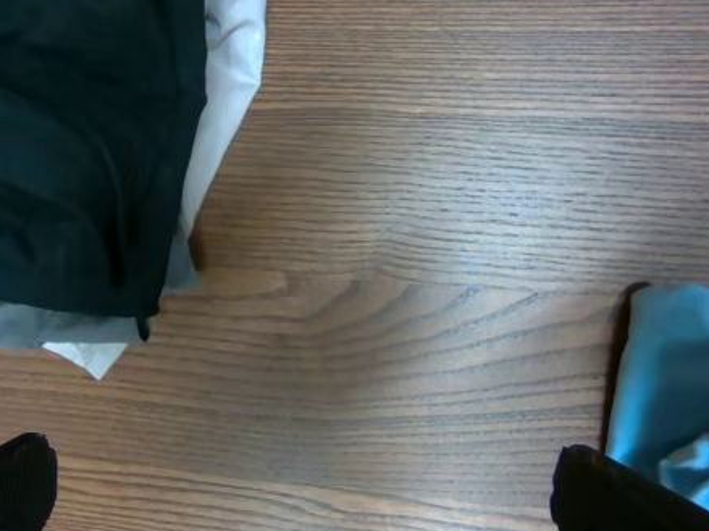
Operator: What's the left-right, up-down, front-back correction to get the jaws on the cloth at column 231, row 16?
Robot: left by 3.7 centimeters, up by 7.5 centimeters, forward by 21.7 centimeters
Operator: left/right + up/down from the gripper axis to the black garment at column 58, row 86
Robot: left by 8.9 centimeters, up by 5.2 centimeters
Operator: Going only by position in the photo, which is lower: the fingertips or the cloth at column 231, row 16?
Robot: the fingertips
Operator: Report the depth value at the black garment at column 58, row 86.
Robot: 18.8 centimeters
